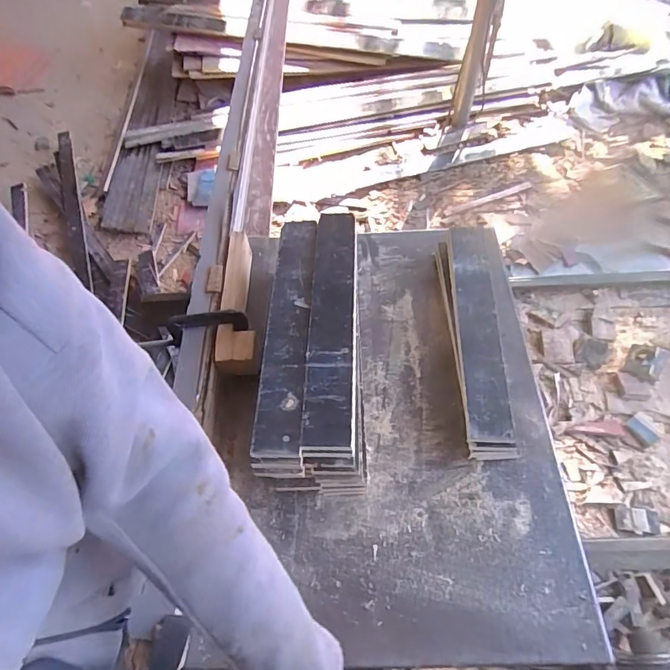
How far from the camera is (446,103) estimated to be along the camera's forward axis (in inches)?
86.67

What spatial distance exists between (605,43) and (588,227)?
106.7 centimetres

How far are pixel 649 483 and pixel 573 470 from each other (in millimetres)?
115

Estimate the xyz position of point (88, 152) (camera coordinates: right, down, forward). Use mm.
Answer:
(-1323, -979, 2491)

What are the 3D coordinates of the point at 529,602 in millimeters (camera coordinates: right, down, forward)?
(244, 335, 582)

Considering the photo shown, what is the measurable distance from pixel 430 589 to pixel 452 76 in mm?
2312

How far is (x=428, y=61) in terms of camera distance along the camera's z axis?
7.617ft

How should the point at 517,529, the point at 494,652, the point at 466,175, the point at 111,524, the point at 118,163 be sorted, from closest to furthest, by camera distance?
the point at 111,524 < the point at 494,652 < the point at 517,529 < the point at 466,175 < the point at 118,163

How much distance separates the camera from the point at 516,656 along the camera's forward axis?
1.809 ft

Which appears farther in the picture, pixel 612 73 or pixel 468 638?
pixel 612 73

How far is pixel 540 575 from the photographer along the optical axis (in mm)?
597

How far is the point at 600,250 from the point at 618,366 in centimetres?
108.3

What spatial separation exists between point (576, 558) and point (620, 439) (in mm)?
245

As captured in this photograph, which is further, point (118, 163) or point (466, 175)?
point (118, 163)

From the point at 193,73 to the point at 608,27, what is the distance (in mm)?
2066

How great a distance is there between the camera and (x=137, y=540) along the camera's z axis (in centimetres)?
34.0

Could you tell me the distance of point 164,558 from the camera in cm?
34.5

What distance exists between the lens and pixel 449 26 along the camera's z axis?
2.374 metres

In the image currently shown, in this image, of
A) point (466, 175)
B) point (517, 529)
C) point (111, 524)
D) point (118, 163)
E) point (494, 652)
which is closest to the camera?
point (111, 524)

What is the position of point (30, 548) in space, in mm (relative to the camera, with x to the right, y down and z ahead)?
(-175, 122, 266)

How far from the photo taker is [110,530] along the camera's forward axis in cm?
33.9

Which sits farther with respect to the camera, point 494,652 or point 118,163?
point 118,163

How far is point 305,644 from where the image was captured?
360mm
